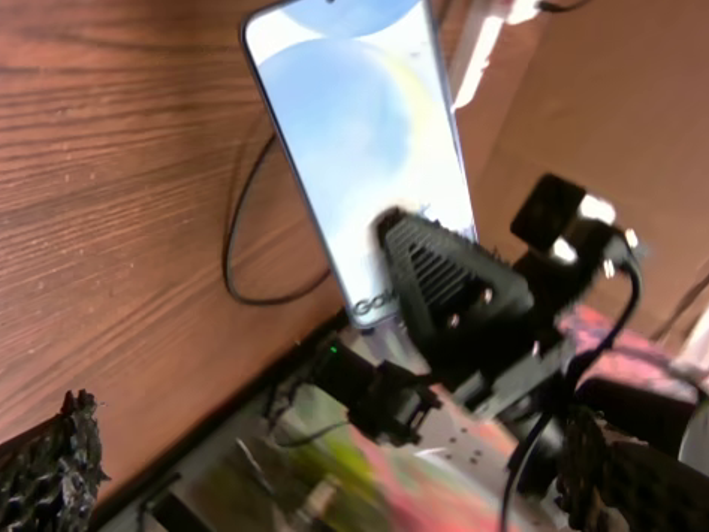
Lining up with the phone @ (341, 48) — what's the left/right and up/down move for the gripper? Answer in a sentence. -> Along its own axes, the gripper should go toward the phone by 0.2 centimeters right and 6.4 centimeters up.
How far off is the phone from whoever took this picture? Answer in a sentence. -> In this image, the depth of the phone is roughly 19.1 centimeters.
